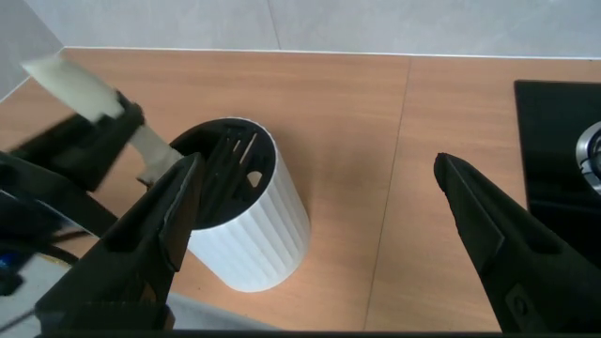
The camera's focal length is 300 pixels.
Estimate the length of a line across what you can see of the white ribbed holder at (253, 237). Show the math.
True size ≈ 16.0 cm
Endpoints: (223, 281), (292, 181)
Size in pixels = √((292 - 223)² + (281 - 181)²) = 121 px
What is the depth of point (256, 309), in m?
0.429
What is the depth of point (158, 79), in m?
0.871
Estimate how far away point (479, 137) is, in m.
0.528
